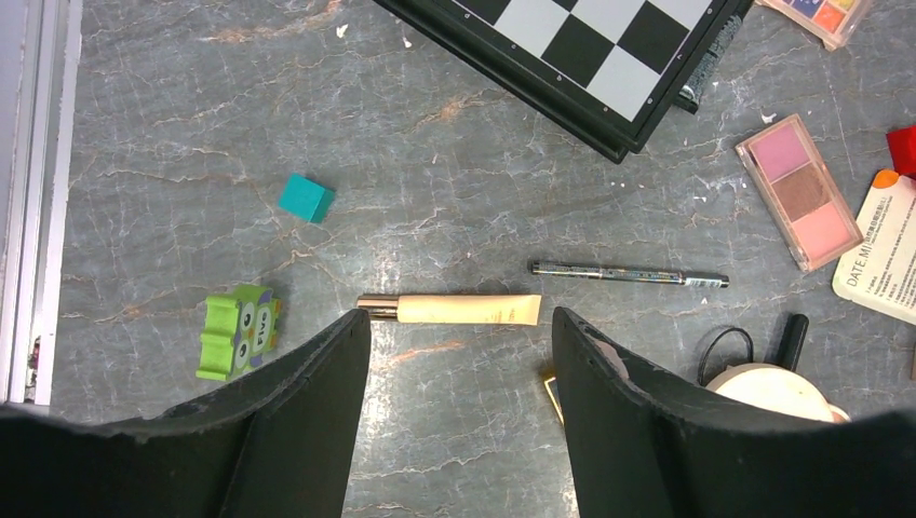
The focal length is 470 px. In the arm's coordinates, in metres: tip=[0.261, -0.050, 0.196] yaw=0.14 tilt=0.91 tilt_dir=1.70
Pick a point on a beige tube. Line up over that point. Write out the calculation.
Beige tube: pixel (510, 310)
Going straight down, the gripper lands at: (459, 294)
Gap right in the image ≈ 0.035 m
Gap up in the image ≈ -0.011 m
Image right, in the arm's axes = (cos(yaw), sin(yaw)) = (cos(0.14), sin(0.14)) = (0.990, 0.140)
Image up, in the arm's axes = (-sin(yaw), cos(yaw)) = (-0.140, 0.990)
Move = gap right · image right + gap up · image up = 0.035 · (0.990, 0.140) + (-0.011) · (-0.140, 0.990) = (0.036, -0.006) m
Goal = tip + move = (0.261, -0.050) + (0.036, -0.006) = (0.297, -0.056) m
Distance to move = √(0.036² + (-0.006)²) = 0.036 m
Lined up before the move (within 0.02 m)? 0.036 ≥ 0.02, so no
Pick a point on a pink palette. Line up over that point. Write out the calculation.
Pink palette: pixel (783, 162)
Going straight down, the gripper lands at: (459, 294)
Gap right in the image ≈ 0.232 m
Gap up in the image ≈ 0.093 m
Image right, in the arm's axes = (cos(yaw), sin(yaw)) = (cos(0.14), sin(0.14)) = (0.990, 0.140)
Image up, in the arm's axes = (-sin(yaw), cos(yaw)) = (-0.140, 0.990)
Move = gap right · image right + gap up · image up = 0.232 · (0.990, 0.140) + 0.093 · (-0.140, 0.990) = (0.217, 0.125) m
Goal = tip + move = (0.261, -0.050) + (0.217, 0.125) = (0.478, 0.075) m
Distance to move = √(0.217² + 0.125²) = 0.250 m
Lined up before the move (within 0.02 m)? 0.250 ≥ 0.02, so no
